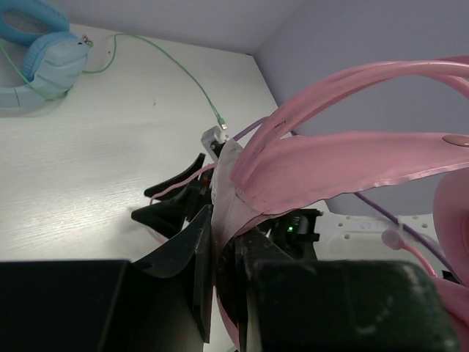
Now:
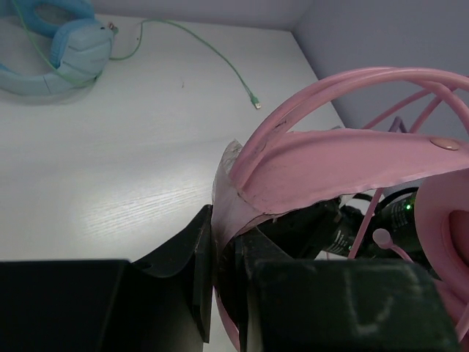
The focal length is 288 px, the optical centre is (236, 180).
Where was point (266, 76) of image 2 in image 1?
[231, 98]
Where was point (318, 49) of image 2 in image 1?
[277, 76]
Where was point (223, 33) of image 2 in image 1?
[193, 53]
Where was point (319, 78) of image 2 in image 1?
[277, 102]
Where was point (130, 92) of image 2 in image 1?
[102, 107]
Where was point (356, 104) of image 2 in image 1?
[309, 130]
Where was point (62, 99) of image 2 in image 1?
[30, 111]
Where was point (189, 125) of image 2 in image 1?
[160, 144]
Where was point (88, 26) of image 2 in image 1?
[66, 41]
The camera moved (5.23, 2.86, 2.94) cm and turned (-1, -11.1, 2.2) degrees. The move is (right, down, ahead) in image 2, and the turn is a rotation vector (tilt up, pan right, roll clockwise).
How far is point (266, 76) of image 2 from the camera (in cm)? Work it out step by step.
In image 1: (231, 98)
Lens distortion: small
Without the rotation = (231, 98) rotated by (1, 11.1, -2.2) degrees = (284, 90)
Disparity in x = 284 − 266 = 18 px
Pixels from centre = 284 − 236 = 48 px
Depth = (focal length × move right − pixels from centre × move ahead) ÷ disparity = (288 × 5.23 − 48 × 2.94) ÷ 18 = (1506.24 − 141.12) ÷ 18 = 1365.12 ÷ 18 = 75.8 cm
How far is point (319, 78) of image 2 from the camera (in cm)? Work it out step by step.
In image 1: (277, 102)
Lens distortion: small
Without the rotation = (277, 102) rotated by (1, 11.1, -2.2) degrees = (333, 90)
Disparity in x = 333 − 319 = 14 px
Pixels from centre = 333 − 236 = 97 px
Depth = (focal length × move right − pixels from centre × move ahead) ÷ disparity = (288 × 5.23 − 97 × 2.94) ÷ 14 = (1506.24 − 285.18) ÷ 14 = 1221.06 ÷ 14 = 87.2 cm
